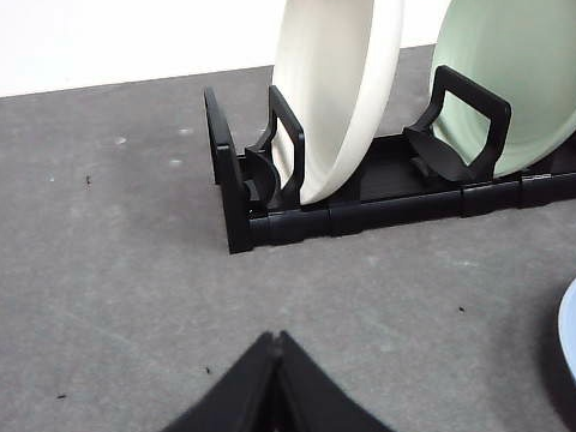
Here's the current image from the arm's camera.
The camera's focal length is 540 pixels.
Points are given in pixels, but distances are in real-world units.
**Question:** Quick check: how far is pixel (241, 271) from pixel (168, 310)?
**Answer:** About 5.4cm.

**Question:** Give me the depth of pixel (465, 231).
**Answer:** 37.8cm, roughly.

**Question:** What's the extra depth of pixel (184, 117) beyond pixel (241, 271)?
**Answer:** 24.2cm.

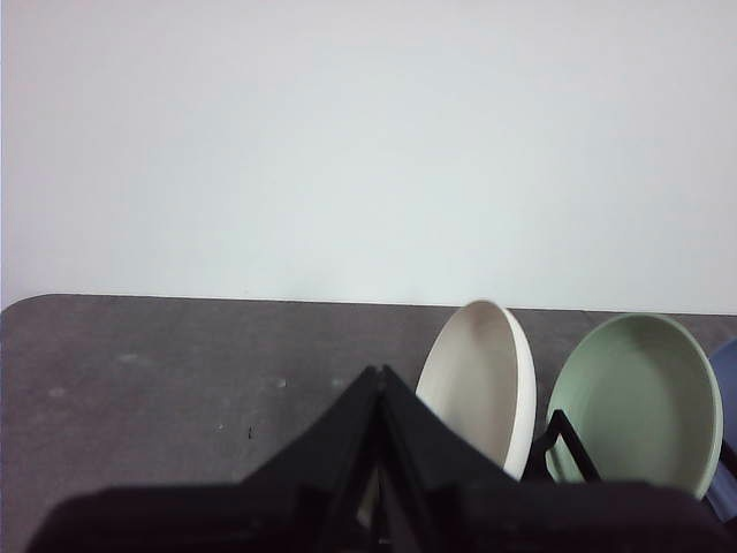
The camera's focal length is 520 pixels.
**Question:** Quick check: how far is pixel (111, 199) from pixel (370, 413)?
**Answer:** About 70.2cm.

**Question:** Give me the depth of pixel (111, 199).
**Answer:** 69.8cm, roughly.

